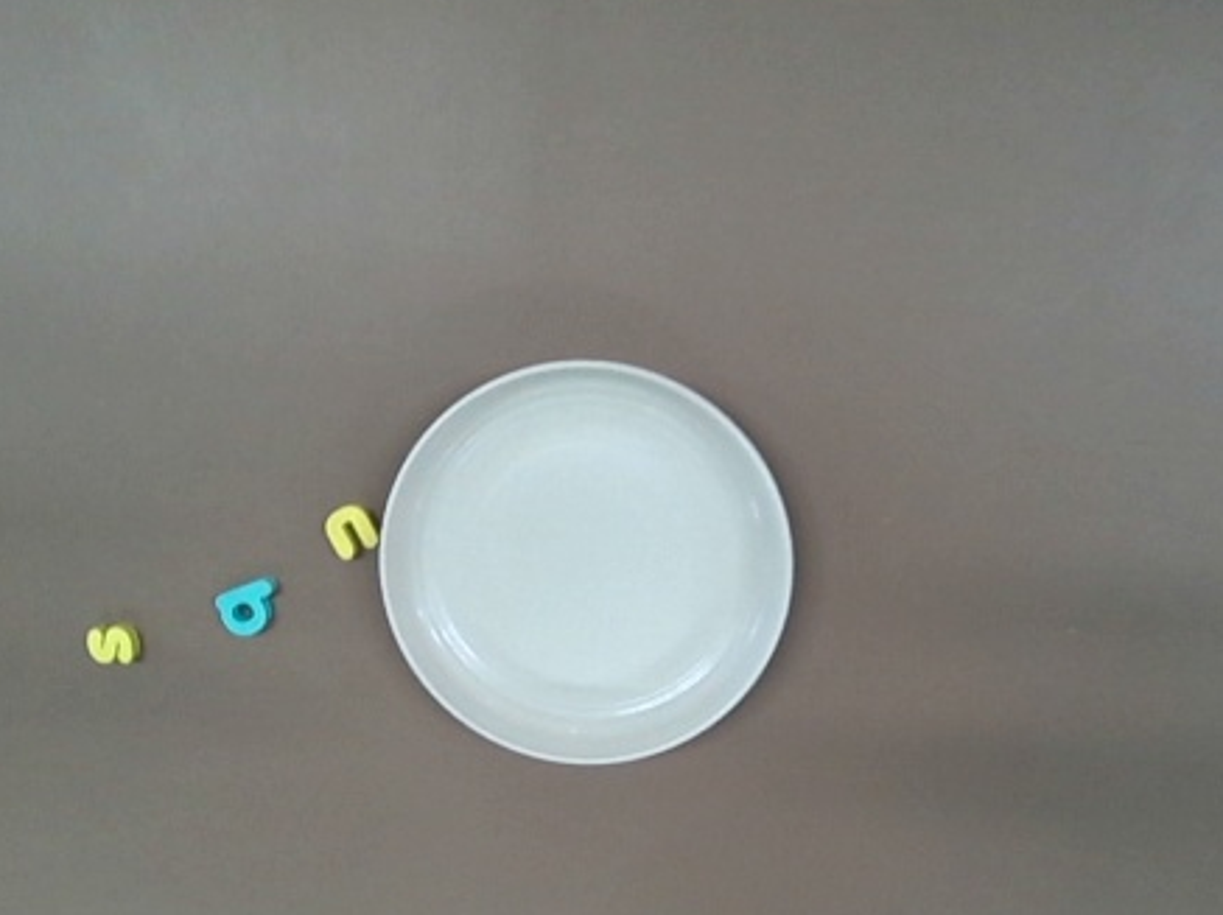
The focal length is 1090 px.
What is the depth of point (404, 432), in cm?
53.7
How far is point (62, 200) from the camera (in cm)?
52.0
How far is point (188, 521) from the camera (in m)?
0.556
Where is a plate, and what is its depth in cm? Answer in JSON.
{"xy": [589, 530], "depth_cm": 53.7}
